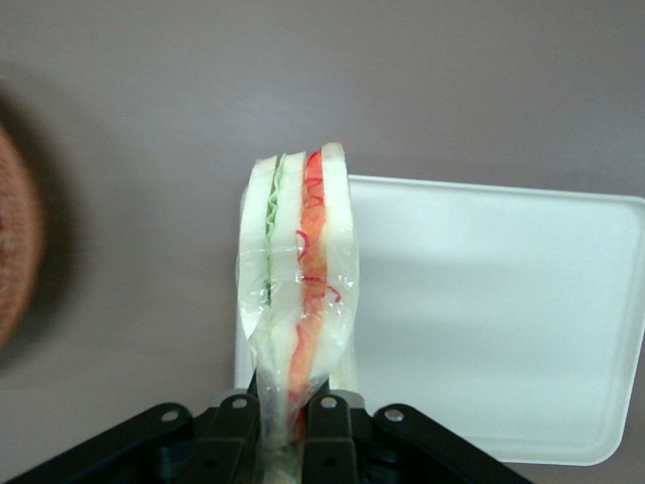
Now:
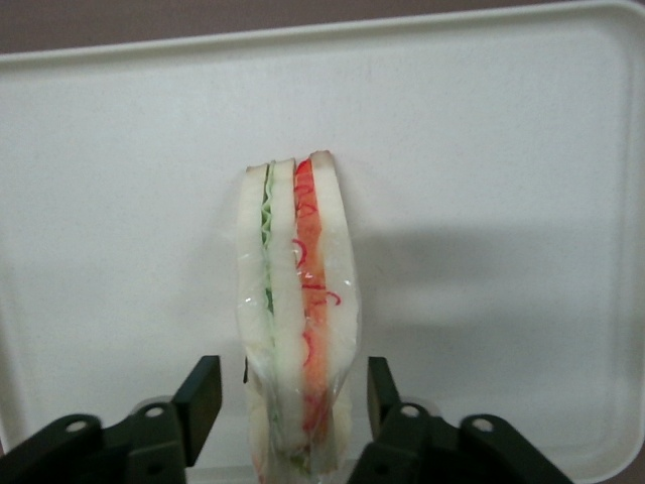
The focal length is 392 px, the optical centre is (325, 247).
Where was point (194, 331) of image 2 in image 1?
[367, 342]
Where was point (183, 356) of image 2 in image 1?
[357, 357]
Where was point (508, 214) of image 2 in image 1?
[563, 300]
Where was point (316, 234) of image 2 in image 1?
moved
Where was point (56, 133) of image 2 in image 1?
hidden
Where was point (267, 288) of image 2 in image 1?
moved
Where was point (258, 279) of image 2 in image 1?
moved
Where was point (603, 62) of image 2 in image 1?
[628, 225]
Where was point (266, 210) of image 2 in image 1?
moved
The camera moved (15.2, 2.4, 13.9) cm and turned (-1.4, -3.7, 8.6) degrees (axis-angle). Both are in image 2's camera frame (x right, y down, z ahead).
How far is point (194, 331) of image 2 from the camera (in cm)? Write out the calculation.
Match in image 1: (367, 342)
Lens distortion: small
With the camera's turn undone = (367, 342) rotated by (1.4, 3.7, -8.6) degrees = (406, 324)
Shift in x = 406 - 194 = 212 px
Pixels from centre = 406 - 325 = 81 px
Depth = (focal length · move right - pixels from centre · move ahead) / shift = (392 · 15.2 - 81 · 13.9) / 212 = (5958.4 - 1125.9) / 212 = 4832.5 / 212 = 22.8 cm
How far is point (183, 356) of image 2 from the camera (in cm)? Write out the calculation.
Match in image 1: (357, 357)
Lens distortion: small
With the camera's turn undone = (357, 357) rotated by (1.4, 3.7, -8.6) degrees = (398, 340)
Shift in x = 398 - 183 = 215 px
Pixels from centre = 398 - 325 = 73 px
Depth = (focal length · move right - pixels from centre · move ahead) / shift = (392 · 15.2 - 73 · 13.9) / 215 = (5958.4 - 1014.7) / 215 = 4943.7 / 215 = 23.0 cm
